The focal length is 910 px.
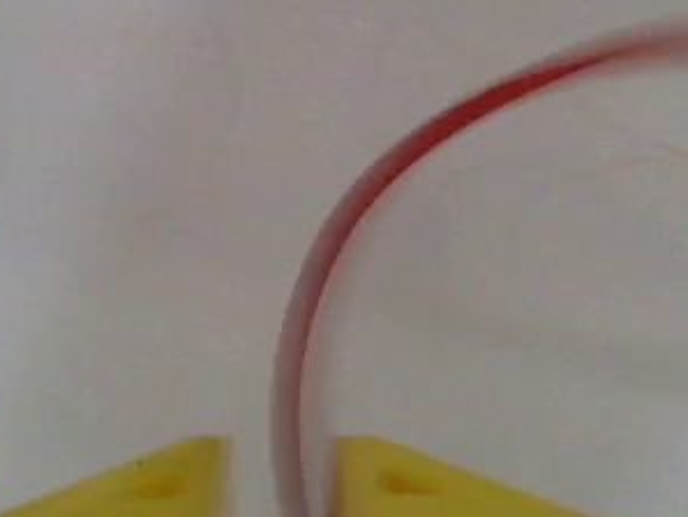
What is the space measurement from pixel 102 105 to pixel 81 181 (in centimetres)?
1.6

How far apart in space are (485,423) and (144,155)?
8.6 cm

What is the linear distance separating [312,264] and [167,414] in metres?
0.042

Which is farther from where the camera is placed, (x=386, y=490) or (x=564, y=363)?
(x=564, y=363)

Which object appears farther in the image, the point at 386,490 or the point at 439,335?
the point at 439,335

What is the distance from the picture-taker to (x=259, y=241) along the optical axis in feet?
0.603

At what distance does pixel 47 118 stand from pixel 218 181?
39mm

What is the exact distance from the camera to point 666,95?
0.181 meters

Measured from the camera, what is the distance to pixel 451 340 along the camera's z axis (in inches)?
7.20

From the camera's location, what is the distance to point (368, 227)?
18.3 cm

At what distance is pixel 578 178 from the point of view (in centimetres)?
18.2

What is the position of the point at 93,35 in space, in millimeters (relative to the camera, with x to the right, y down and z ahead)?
(-53, -47, 184)

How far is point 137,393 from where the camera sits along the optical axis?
0.608ft

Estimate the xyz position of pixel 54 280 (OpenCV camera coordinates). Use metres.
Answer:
(-0.060, 0.005, 0.185)

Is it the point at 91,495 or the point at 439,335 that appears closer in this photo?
the point at 91,495

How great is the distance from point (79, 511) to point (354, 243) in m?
0.112

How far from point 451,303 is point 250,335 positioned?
40mm

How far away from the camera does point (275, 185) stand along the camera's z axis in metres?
0.184

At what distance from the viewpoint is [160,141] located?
184mm

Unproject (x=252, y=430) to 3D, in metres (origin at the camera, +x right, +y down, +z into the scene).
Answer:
(-0.018, 0.034, 0.184)

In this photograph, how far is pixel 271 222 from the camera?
0.603 feet
